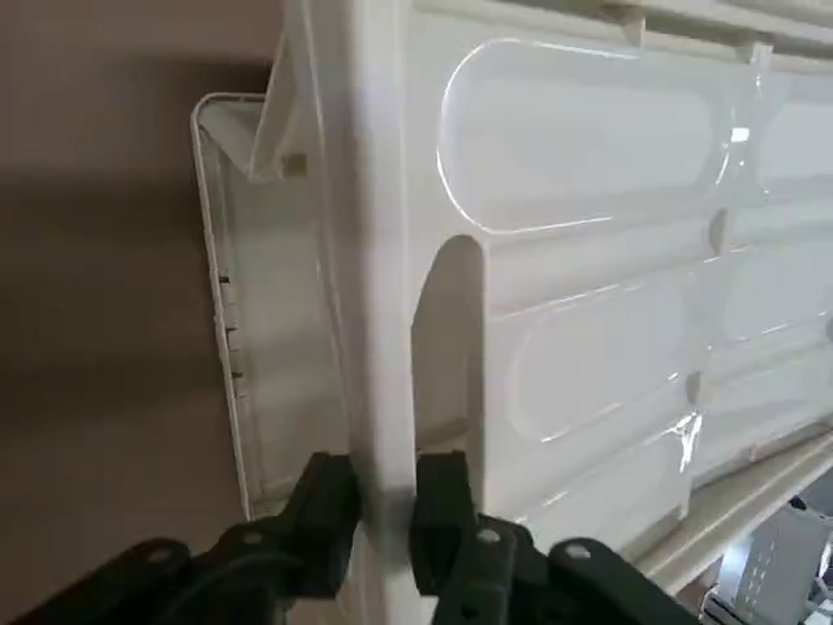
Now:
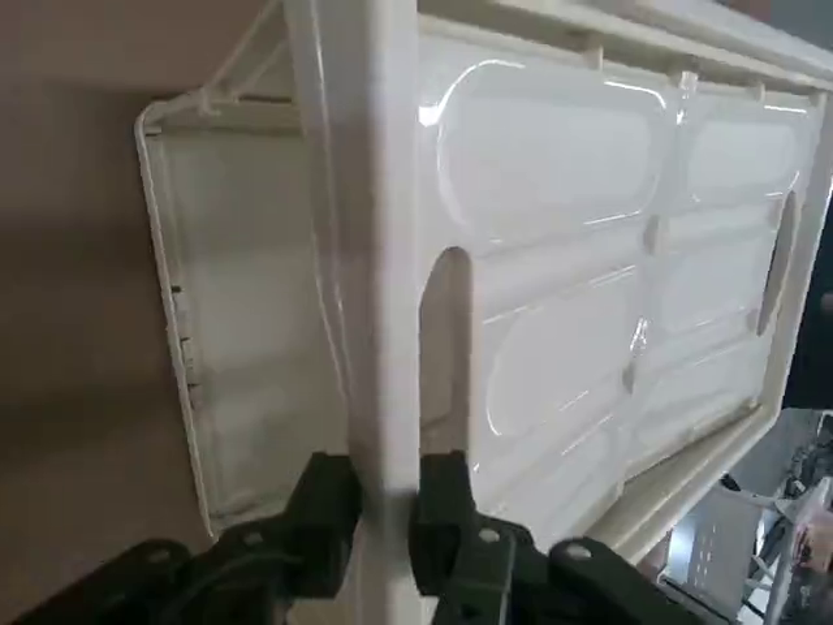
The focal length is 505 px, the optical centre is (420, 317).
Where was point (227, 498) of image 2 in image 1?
[268, 484]
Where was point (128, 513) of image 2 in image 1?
[171, 494]
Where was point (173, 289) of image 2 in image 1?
[221, 279]
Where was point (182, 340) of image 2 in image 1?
[228, 330]
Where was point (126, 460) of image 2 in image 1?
[171, 443]
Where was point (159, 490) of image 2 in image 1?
[201, 474]
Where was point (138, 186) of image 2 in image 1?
[191, 173]
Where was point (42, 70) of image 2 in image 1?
[103, 56]
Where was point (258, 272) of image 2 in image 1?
[307, 263]
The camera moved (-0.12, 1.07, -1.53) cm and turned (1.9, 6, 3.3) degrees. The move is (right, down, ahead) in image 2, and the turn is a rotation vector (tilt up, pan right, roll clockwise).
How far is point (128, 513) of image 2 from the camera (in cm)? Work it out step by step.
In image 1: (171, 494)
Lens distortion: small
With the camera's turn undone = (171, 494) rotated by (-1.9, -6, -3.3) degrees = (110, 541)
Parallax in y = 541 - 513 = 28 px
Pixels from centre = 541 - 317 = 224 px
Depth = (focal length × move down - pixels from centre × move ahead) / parallax = (505 × 1.07 - 224 × (-1.53)) / 28 = (540.35 - (-342.72)) / 28 = 883.07 / 28 = 31.5 cm
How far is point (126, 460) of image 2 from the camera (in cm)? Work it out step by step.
In image 1: (171, 443)
Lens distortion: small
With the camera's turn undone = (171, 443) rotated by (-1.9, -6, -3.3) degrees = (107, 486)
Parallax in y = 486 - 460 = 26 px
Pixels from centre = 486 - 317 = 169 px
Depth = (focal length × move down - pixels from centre × move ahead) / parallax = (505 × 1.07 - 169 × (-1.53)) / 26 = (540.35 - (-258.57)) / 26 = 798.92 / 26 = 30.7 cm
